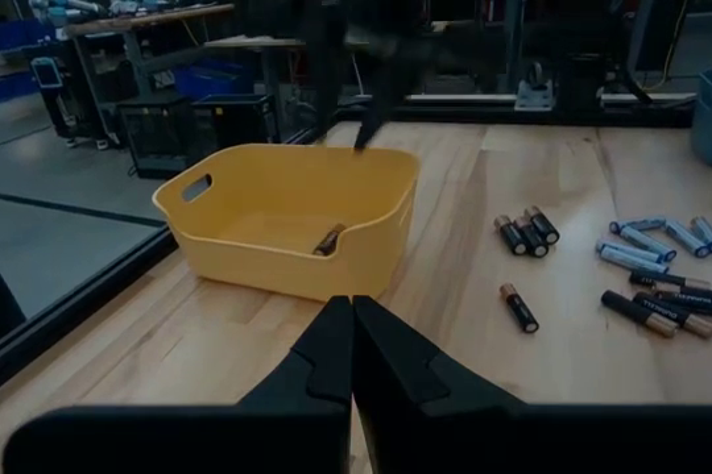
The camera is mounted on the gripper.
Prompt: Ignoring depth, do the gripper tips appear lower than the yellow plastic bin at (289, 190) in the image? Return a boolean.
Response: True.

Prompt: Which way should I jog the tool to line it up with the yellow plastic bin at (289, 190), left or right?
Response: I'd say left.

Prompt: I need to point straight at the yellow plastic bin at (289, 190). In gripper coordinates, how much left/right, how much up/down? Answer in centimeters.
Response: The sideways and vertical offset from the gripper's axis to the yellow plastic bin at (289, 190) is 3.1 cm left and 4.4 cm down.

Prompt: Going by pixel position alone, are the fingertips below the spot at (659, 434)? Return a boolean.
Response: False.

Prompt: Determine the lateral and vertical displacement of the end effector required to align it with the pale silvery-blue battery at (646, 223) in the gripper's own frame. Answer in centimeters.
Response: The alignment correction needed for the pale silvery-blue battery at (646, 223) in the end effector's frame is 28.0 cm right and 5.5 cm down.

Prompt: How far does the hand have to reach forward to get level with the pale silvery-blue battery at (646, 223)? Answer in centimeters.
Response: Approx. 25.3 cm.

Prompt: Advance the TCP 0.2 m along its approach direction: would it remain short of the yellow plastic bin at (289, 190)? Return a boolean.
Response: True

